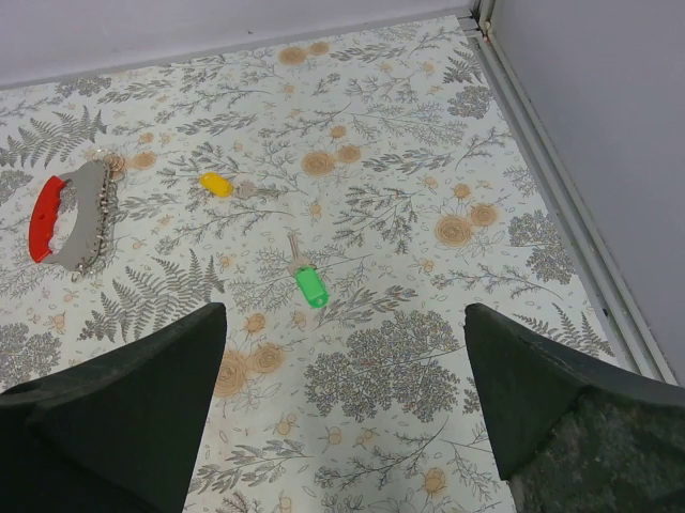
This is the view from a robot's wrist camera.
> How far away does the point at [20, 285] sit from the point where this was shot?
Approx. 45.6 centimeters
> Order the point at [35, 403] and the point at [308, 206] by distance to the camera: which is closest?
The point at [35, 403]
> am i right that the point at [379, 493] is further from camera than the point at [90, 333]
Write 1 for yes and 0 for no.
0
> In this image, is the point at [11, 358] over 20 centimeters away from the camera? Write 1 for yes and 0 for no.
1
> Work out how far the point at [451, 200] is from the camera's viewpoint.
Approx. 47.8 centimeters
